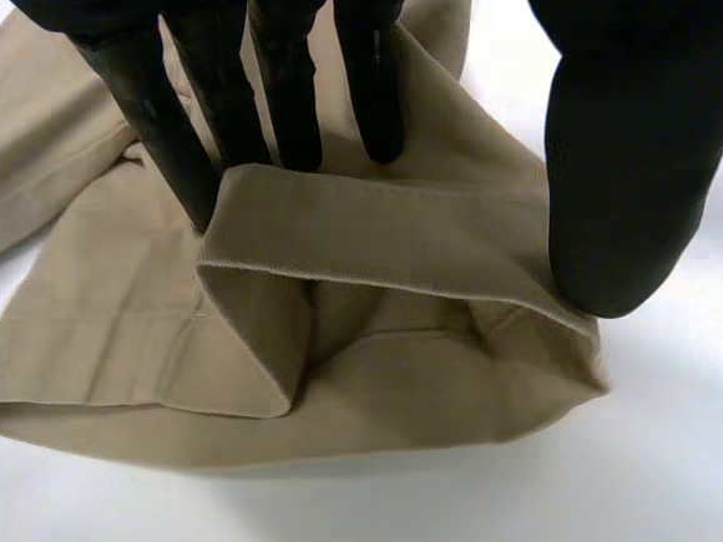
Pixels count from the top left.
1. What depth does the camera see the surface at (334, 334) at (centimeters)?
about 18.5 centimetres
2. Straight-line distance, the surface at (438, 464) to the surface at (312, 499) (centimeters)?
about 4.6 centimetres
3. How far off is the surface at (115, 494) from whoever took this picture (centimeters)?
about 18.0 centimetres
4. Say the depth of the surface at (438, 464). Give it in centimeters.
about 16.5 centimetres
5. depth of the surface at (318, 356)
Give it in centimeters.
about 18.2 centimetres
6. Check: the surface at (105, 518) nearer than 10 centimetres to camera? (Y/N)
N
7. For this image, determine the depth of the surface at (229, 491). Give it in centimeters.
about 17.3 centimetres
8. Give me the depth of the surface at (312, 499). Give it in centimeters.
about 16.9 centimetres
